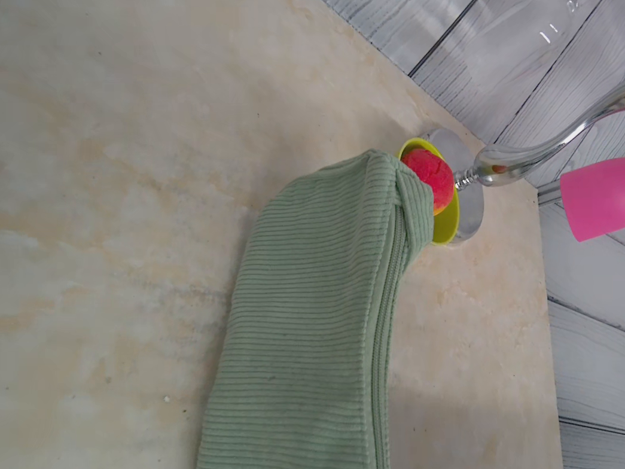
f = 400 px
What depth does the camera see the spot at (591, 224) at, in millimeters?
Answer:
Approximately 436 mm.
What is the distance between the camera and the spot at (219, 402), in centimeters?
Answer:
27.0 cm or so.
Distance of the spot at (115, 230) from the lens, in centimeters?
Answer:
27.6 cm or so.
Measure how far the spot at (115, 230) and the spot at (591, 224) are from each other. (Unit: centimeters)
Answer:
approx 47.8 cm
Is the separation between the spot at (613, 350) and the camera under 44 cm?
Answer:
No.
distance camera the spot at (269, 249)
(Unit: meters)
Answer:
The camera is 0.303 m from the spot at (269, 249).
